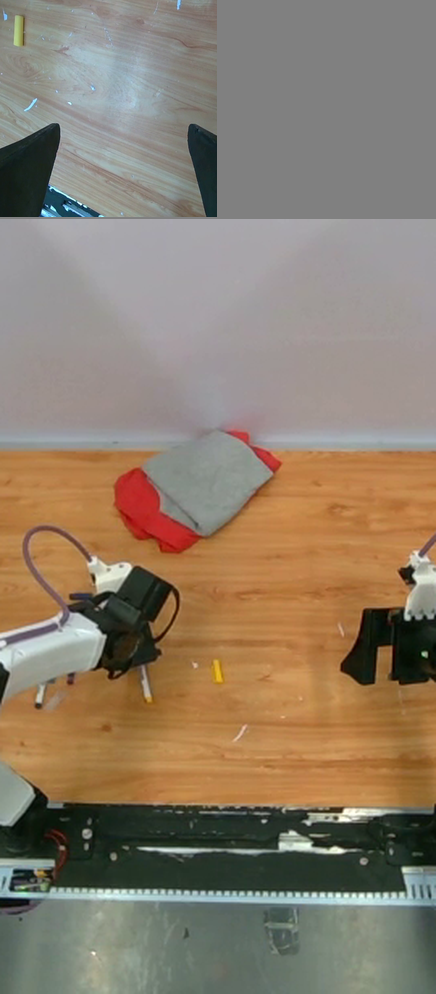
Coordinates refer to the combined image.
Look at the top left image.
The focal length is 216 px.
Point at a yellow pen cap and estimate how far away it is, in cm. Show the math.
Location: (18, 30)
Endpoints: (18, 46), (19, 15)
Span in pixels = sqrt((19 - 18)**2 + (46 - 15)**2) = 31 px
True span ~ 4.2 cm
Depth = focal length * true span / span in pixels = 216 * 4.2 / 31 = 29.3 cm
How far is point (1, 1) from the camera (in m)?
0.32
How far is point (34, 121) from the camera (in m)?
0.32
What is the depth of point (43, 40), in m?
0.29
